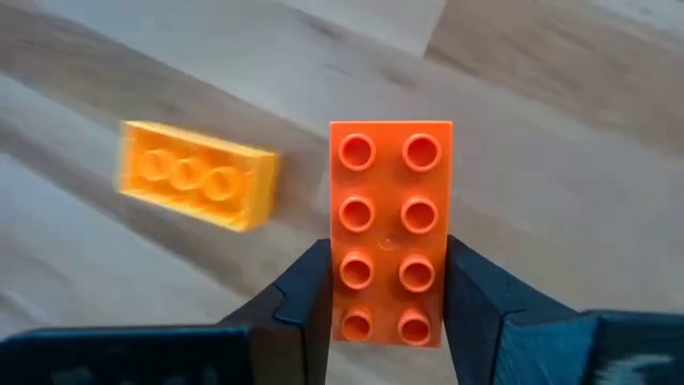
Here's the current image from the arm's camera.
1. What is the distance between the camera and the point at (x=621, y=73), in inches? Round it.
Looking through the camera, the point at (x=621, y=73) is about 5 inches away.
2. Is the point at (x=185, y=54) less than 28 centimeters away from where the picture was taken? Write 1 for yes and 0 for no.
1
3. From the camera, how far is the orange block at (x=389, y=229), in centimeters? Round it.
In camera coordinates, the orange block at (x=389, y=229) has a depth of 9 centimeters.
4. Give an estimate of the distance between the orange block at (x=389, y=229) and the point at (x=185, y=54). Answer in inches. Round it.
The actual distance between the orange block at (x=389, y=229) and the point at (x=185, y=54) is close to 5 inches.
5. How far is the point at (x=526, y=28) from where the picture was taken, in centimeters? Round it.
From where the picture was taken, the point at (x=526, y=28) is about 12 centimeters away.
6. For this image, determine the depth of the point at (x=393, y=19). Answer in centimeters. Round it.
The point at (x=393, y=19) has a depth from the camera of 13 centimeters.
